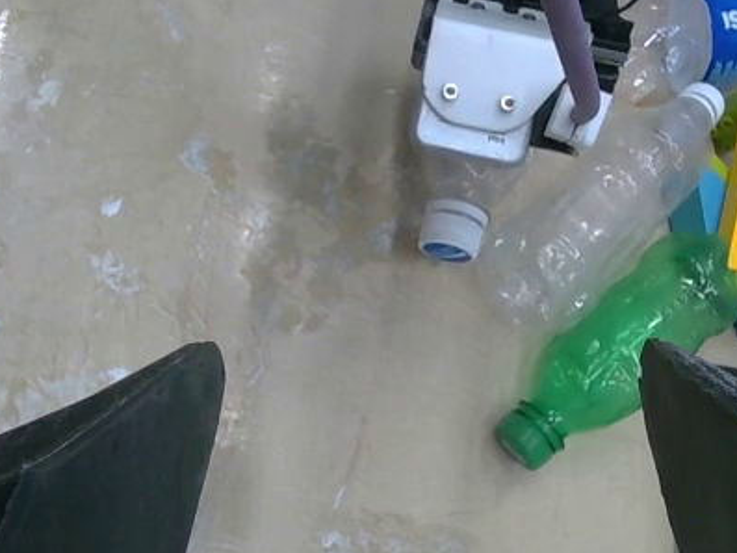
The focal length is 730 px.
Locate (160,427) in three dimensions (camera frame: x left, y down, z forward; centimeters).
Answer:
(3.3, 2.4, 12.1)

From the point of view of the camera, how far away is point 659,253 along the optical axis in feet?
1.29

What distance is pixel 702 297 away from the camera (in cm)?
37.0

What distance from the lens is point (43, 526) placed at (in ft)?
0.28

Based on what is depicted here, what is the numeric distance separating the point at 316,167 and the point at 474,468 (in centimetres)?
17.3

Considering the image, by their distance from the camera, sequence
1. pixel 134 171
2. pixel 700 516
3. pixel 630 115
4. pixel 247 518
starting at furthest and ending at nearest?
pixel 630 115, pixel 134 171, pixel 247 518, pixel 700 516

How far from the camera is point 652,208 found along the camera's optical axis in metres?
0.39

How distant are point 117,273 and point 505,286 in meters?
0.19

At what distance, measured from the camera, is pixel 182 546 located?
132 mm

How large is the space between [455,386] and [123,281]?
168mm

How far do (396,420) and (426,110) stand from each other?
6.68 inches

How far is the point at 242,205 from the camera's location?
1.179ft

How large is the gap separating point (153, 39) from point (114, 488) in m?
0.31

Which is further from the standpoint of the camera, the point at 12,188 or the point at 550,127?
the point at 12,188

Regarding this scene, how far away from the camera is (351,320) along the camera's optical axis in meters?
0.36

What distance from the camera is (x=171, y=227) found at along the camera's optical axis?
0.34m

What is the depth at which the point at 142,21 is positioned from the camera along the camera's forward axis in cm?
36.6

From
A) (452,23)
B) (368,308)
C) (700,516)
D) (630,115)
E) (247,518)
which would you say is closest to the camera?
(700,516)

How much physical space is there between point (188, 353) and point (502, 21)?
0.567ft

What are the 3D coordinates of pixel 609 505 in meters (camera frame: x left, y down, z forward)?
(-0.132, 0.126, 0.389)

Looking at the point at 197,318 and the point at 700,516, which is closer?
the point at 700,516

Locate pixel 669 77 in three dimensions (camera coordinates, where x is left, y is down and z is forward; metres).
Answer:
(-0.194, -0.129, 0.455)

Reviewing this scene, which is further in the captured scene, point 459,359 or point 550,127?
point 459,359
